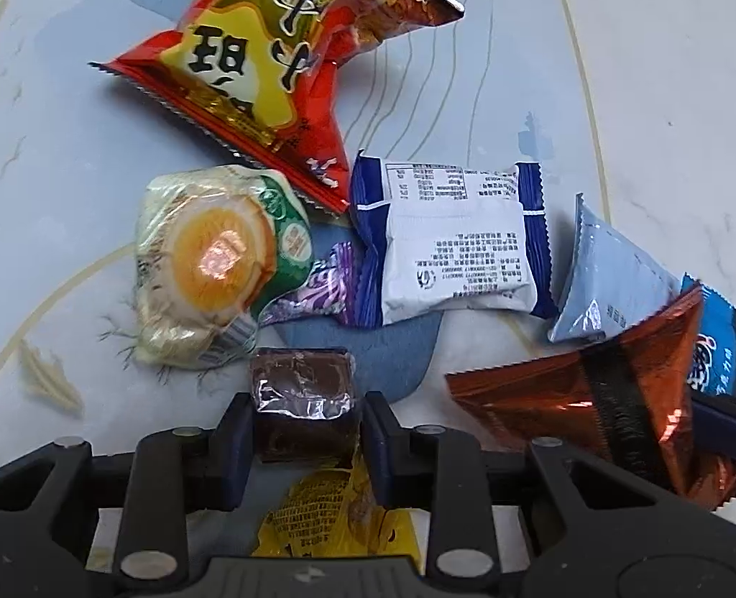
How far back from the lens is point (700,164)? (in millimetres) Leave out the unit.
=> 268
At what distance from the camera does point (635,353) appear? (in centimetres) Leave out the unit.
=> 14.7
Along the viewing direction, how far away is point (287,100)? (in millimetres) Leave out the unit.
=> 155
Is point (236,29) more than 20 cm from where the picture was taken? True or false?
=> false
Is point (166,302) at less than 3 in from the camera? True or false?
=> false
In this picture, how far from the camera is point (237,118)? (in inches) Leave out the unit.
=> 6.7
